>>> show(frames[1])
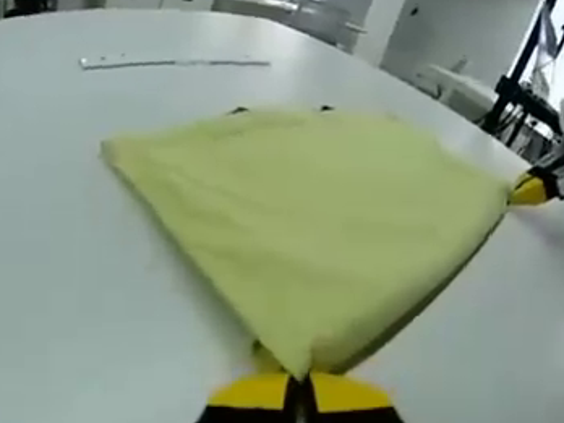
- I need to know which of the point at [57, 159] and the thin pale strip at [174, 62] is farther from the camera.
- The thin pale strip at [174, 62].
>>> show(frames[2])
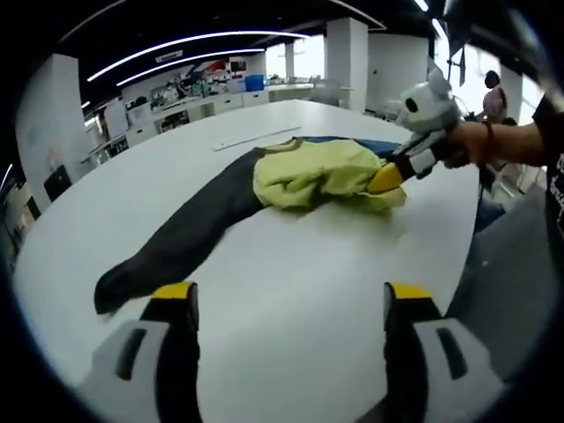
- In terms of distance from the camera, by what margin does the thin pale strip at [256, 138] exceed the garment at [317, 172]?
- 25.0 cm.
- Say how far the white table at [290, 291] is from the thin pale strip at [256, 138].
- 46.8 cm.
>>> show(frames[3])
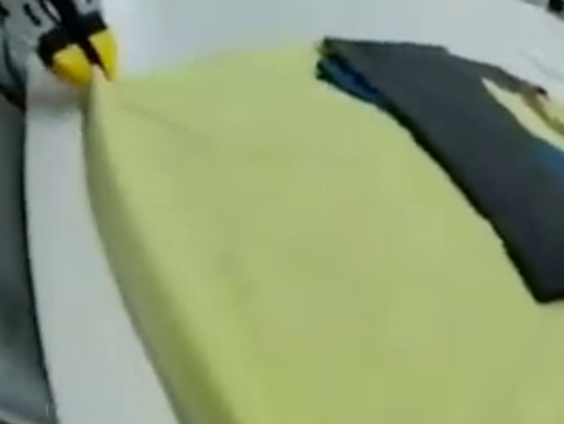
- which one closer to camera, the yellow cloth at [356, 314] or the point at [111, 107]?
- The yellow cloth at [356, 314].
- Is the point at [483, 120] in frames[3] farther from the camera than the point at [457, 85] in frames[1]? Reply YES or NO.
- NO.
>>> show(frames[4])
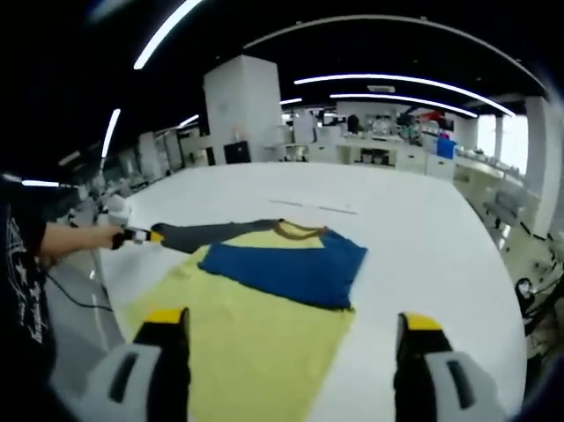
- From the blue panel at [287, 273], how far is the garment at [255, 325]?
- 11.3 cm.
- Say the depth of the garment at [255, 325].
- 23.2 cm.
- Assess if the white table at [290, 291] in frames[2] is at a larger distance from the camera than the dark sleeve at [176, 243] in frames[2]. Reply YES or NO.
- NO.
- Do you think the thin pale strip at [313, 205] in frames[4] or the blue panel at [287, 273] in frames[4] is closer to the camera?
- The blue panel.
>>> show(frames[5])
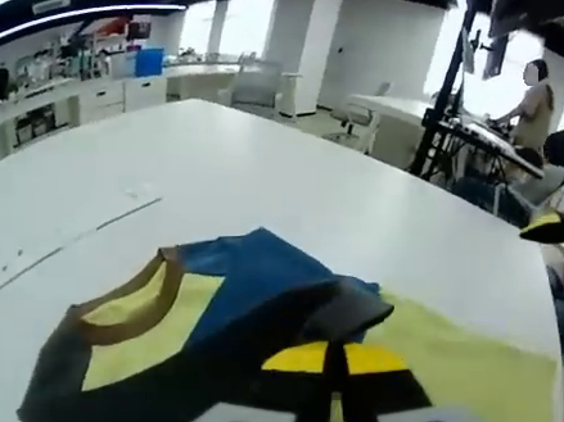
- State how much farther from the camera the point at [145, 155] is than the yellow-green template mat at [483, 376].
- 32.1 cm.
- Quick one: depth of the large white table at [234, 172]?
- 45.4 cm.
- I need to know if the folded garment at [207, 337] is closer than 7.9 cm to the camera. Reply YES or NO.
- NO.
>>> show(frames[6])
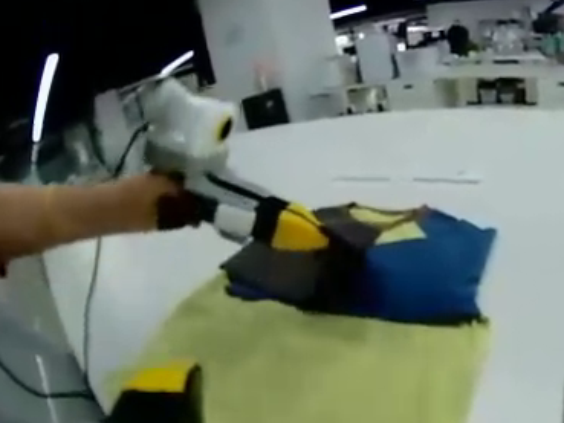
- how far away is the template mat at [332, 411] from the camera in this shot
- 21.2 cm.
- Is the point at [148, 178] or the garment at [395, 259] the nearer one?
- The point at [148, 178].
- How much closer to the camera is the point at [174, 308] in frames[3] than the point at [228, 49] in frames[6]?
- 288.8 cm.
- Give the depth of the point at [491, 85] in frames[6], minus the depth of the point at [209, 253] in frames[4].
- 347.0 cm.
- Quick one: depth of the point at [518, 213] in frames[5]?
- 115.1 cm.
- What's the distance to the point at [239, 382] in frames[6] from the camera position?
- 27.0 cm.
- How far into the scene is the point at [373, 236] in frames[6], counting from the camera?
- 40.6 cm.
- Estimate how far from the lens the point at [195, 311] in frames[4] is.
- 25.3 cm.
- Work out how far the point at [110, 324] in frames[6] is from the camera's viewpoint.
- 43.7 cm.
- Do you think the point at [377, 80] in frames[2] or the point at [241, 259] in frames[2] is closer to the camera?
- The point at [241, 259] in frames[2].
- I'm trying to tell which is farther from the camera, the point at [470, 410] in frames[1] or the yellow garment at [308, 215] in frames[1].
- The yellow garment at [308, 215] in frames[1].
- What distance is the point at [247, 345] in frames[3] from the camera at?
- 15.1 cm.
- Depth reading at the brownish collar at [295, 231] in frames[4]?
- 43.3 cm.
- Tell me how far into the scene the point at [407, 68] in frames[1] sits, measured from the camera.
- 482.4 cm.
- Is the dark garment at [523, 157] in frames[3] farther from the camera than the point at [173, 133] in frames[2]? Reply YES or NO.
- NO.
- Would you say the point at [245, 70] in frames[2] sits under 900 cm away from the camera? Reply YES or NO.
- YES.
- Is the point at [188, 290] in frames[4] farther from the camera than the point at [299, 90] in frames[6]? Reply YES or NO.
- NO.
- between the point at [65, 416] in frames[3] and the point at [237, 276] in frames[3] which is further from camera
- The point at [237, 276] in frames[3].
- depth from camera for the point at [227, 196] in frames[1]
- 19.5 cm.
